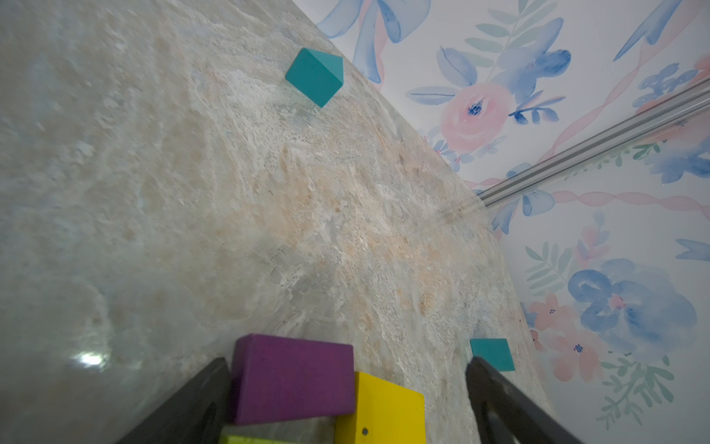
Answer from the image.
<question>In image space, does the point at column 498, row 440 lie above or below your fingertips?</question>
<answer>below</answer>
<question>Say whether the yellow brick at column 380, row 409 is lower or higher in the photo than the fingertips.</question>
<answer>lower</answer>
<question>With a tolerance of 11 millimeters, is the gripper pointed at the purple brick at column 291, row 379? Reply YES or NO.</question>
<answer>NO</answer>
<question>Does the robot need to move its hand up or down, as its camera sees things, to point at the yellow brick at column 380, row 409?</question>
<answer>down</answer>
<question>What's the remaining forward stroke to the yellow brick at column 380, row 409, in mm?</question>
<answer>15 millimeters</answer>
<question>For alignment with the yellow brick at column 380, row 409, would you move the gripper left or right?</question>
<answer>right</answer>
